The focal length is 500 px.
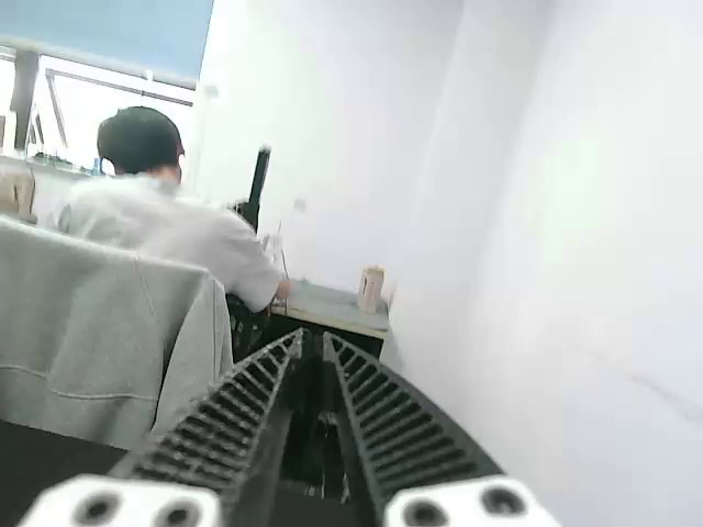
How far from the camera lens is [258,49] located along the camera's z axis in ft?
9.319

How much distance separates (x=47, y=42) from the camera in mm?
3086

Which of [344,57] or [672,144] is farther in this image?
[344,57]

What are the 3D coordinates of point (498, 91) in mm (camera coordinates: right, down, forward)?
(525, -565, 1722)

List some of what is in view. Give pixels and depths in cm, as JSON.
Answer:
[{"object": "white wall", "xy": [550, 219], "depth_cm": 125.7}]

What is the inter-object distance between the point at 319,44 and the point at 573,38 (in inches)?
69.13

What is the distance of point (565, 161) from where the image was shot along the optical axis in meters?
1.245

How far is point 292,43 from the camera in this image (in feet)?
9.216

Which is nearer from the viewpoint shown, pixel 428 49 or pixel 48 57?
pixel 428 49

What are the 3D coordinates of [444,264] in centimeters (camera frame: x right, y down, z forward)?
(37.7, 3.1, 189.9)

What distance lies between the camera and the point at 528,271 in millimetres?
1310

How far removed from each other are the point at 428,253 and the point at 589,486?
1.219 metres

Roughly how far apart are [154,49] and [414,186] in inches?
69.83

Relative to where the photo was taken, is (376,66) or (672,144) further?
(376,66)

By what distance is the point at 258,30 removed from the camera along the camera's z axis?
9.289 feet

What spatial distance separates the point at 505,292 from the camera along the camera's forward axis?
1.408m

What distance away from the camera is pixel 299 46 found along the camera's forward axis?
2806 mm

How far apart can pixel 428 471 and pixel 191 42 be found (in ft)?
10.884
